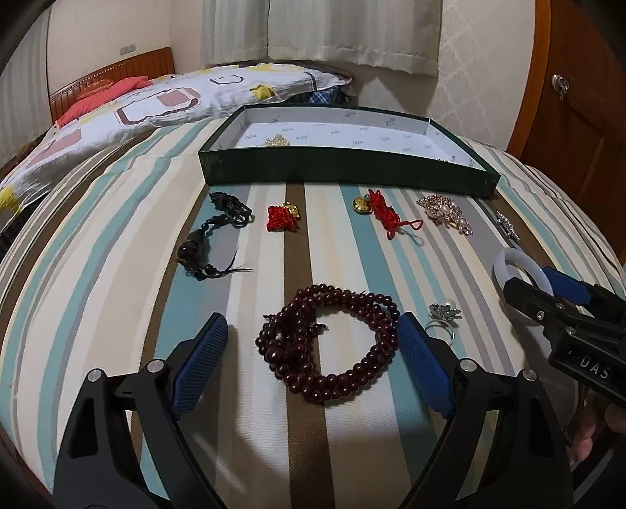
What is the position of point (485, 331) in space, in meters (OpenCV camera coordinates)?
(0.109, 0.050, 0.118)

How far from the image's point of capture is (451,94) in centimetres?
64.7

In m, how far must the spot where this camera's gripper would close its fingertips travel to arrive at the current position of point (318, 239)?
0.06

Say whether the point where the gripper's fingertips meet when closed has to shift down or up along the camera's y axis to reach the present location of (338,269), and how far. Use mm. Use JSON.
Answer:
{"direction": "up", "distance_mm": 24}

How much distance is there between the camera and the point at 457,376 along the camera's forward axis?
6.4cm

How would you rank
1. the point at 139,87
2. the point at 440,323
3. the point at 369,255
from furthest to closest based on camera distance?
the point at 139,87
the point at 369,255
the point at 440,323

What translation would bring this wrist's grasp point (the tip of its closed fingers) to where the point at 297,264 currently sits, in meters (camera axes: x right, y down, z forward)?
(-0.010, -0.027, 0.019)

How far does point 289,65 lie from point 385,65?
17.67 inches

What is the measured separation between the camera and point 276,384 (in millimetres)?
98

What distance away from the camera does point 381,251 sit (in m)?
0.16

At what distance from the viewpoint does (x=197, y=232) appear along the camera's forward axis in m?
0.15

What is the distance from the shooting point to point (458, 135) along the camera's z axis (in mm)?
729

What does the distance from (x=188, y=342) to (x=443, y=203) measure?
0.22 m

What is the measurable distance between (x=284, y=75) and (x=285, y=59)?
0.35 metres

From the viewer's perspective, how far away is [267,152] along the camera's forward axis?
19.3cm

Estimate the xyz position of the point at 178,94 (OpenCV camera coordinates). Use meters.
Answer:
(-0.417, -0.485, 0.538)

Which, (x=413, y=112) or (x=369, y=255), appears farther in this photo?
(x=413, y=112)

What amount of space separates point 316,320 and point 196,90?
2.638ft

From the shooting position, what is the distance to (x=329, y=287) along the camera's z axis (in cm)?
13.0

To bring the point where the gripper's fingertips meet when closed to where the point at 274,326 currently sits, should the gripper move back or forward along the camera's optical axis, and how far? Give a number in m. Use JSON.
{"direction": "back", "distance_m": 0.021}

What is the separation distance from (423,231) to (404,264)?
45 millimetres

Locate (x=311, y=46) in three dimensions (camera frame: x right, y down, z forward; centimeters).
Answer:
(-0.9, -89.9, 76.7)

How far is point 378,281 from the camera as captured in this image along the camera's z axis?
0.471ft

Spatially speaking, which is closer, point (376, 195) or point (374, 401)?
point (374, 401)

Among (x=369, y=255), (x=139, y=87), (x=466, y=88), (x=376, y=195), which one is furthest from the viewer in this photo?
(x=139, y=87)

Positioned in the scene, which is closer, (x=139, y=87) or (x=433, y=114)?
(x=433, y=114)

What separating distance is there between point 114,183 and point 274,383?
305 mm
